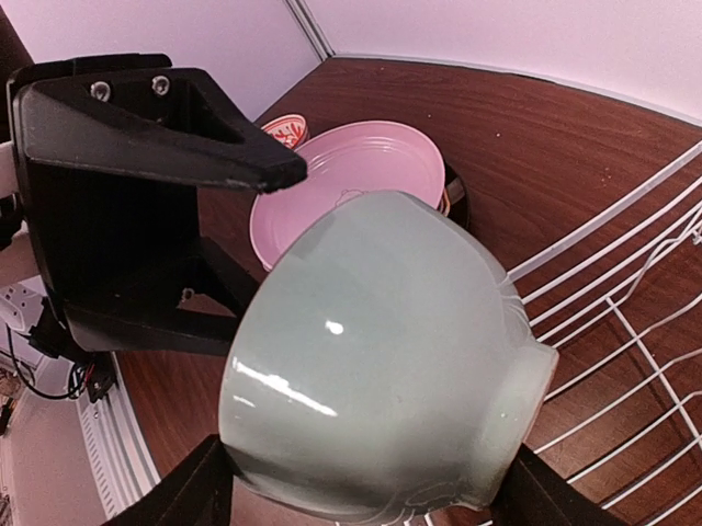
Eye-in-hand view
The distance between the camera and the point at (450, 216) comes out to 0.348m.
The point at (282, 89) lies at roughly 0.766m from the camera.
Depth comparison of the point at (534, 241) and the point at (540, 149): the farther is the point at (540, 149).
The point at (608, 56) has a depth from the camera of 0.347m.
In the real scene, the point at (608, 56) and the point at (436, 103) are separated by 0.253m, point to point.
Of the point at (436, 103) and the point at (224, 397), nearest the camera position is the point at (224, 397).
